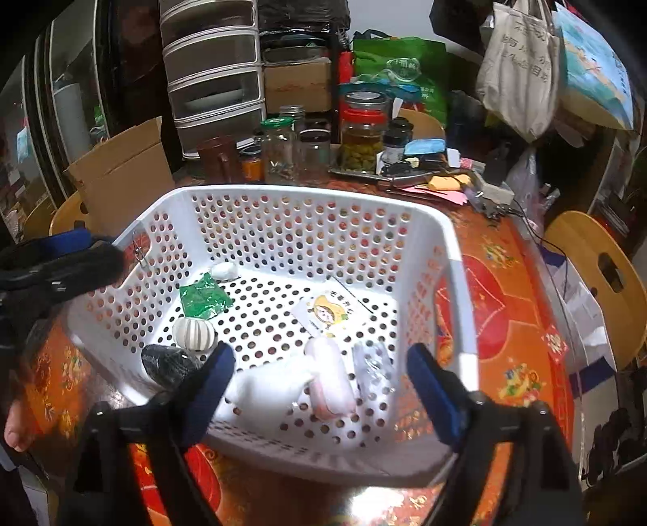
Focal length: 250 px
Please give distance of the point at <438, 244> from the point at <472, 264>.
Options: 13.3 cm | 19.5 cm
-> 19.5 cm
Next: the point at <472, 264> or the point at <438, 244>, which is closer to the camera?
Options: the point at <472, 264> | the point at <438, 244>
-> the point at <438, 244>
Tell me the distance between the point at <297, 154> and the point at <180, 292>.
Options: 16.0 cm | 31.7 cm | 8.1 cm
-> 31.7 cm
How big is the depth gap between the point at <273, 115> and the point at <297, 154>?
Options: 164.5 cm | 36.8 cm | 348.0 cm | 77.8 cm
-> 36.8 cm
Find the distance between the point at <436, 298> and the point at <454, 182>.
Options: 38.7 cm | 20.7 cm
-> 38.7 cm
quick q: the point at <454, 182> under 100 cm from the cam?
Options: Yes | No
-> Yes
